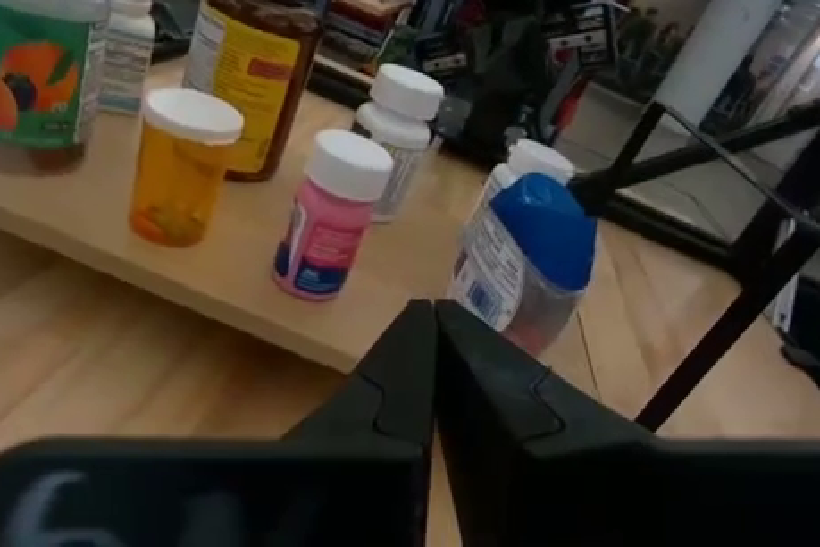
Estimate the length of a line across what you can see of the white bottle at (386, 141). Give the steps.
Real size ≈ 4.7 cm
Endpoints: (354, 126), (422, 158)
Size in the image = √((422 − 354)² + (158 − 126)²) = 75 px
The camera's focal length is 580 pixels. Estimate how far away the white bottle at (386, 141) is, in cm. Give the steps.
Distance from the camera = focal length × real size ÷ size in the image = 580 × 4.7 ÷ 75 = 36.3 cm
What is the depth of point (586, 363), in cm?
42.1
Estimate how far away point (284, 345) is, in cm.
27.1
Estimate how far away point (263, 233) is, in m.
0.326
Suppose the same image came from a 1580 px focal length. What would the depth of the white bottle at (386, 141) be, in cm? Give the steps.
Distance from the camera = focal length × real size ÷ size in the image = 1580 × 4.7 ÷ 75 = 99.0 cm
